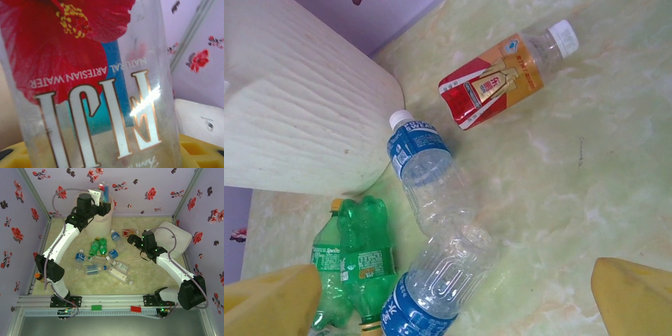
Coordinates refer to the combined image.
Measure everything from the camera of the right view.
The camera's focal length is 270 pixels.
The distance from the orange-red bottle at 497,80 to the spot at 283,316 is 23 cm.
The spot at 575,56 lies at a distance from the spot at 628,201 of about 15 cm.
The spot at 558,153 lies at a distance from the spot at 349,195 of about 31 cm.
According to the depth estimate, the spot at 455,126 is 34 cm from the camera.
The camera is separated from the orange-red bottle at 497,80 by 25 cm.
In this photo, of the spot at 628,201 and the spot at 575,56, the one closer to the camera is the spot at 628,201.
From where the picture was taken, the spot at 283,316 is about 8 cm away.
